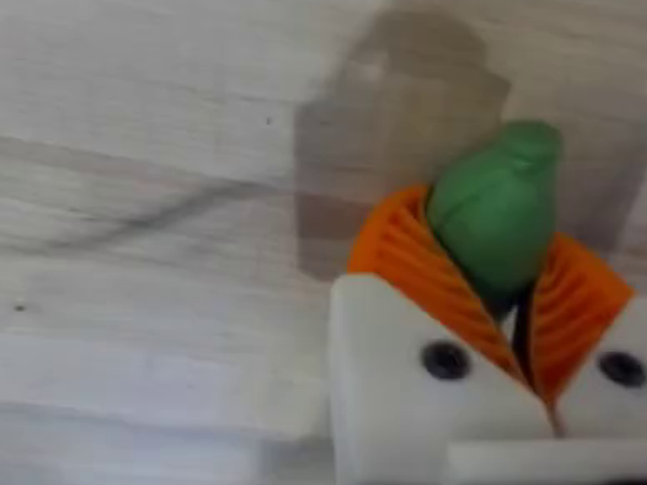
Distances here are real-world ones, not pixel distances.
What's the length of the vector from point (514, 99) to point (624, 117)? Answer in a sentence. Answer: That's roughly 34 millimetres.
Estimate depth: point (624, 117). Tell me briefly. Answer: Estimated at 177 millimetres.
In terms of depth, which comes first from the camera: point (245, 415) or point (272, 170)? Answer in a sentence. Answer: It's point (272, 170).
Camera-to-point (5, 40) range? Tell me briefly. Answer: Roughly 160 millimetres.
